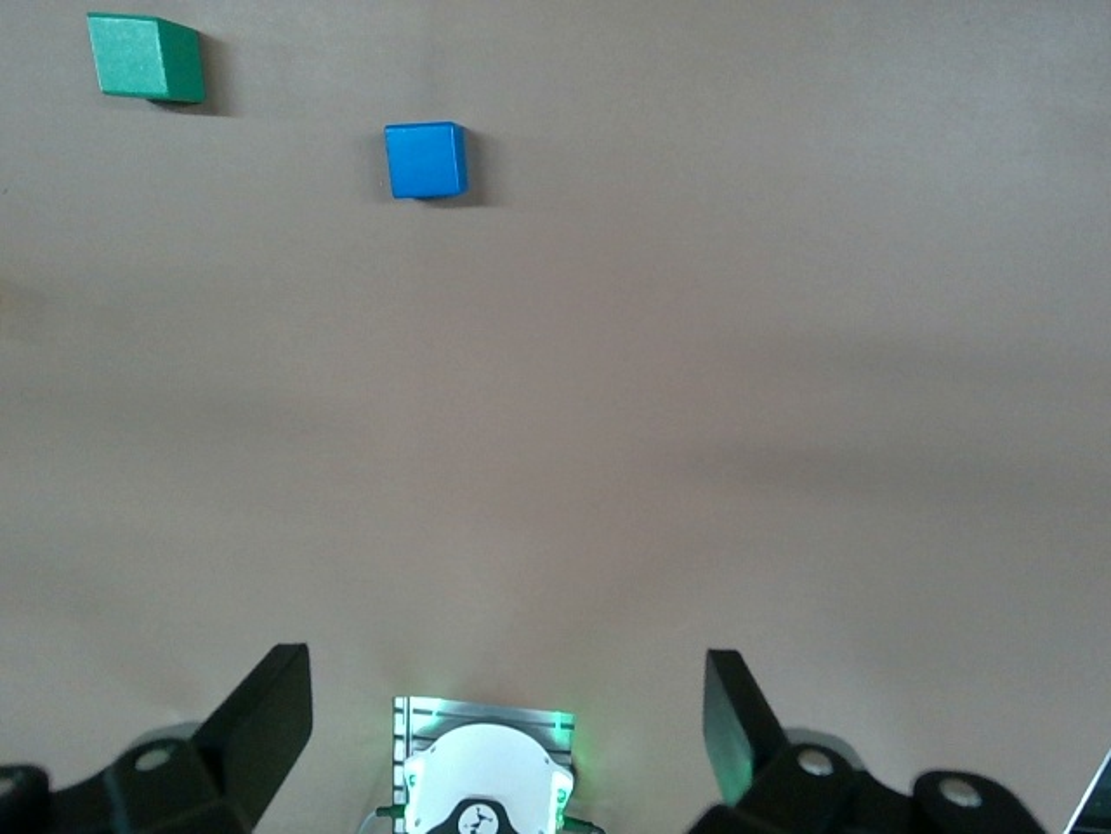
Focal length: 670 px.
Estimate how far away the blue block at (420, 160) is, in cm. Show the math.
Actual size: about 5.4 cm
Edges: (388, 163), (465, 158)
Size in pixels = sqrt((465 - 388)^2 + (163 - 158)^2) = 77 px
Distance = focal length * actual size / size in pixels = 670 * 5.4 / 77 = 47.0 cm
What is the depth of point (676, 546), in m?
0.647
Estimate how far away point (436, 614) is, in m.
0.684
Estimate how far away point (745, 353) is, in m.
0.576
